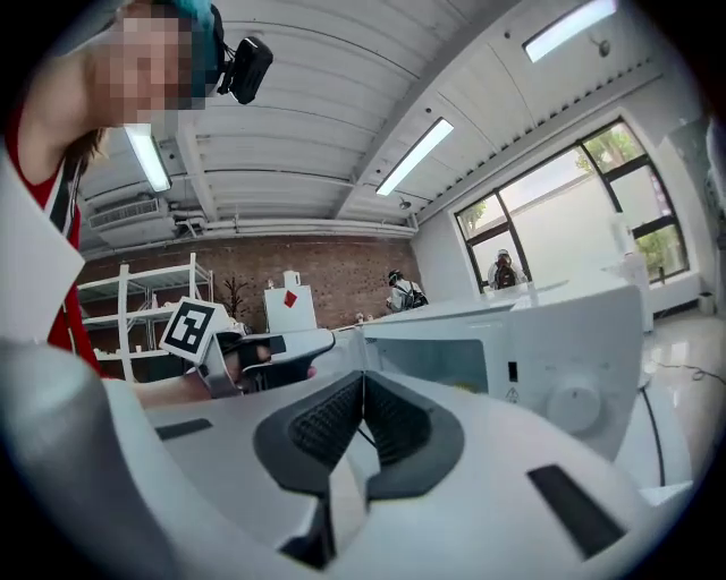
What depth would a depth sensor at the camera report for the spot at pixel (252, 267)? Roughly is fine.
=> I'd say 2.2 m.
How far is the spot at pixel (369, 158) from where the picture was taken? Roughly is fine.
=> That's 1.7 m.
What depth would a depth sensor at the camera report for the spot at pixel (351, 229)? Roughly is fine.
=> Looks like 2.8 m.
The spot at pixel (276, 385) and the spot at pixel (368, 159): how much farther off is the second one? Roughly is fine.
=> Looks like 1.5 m.
What's the 3D distance the spot at pixel (252, 267) to the spot at pixel (369, 158)? Roughly is fine.
=> approx 2.1 m
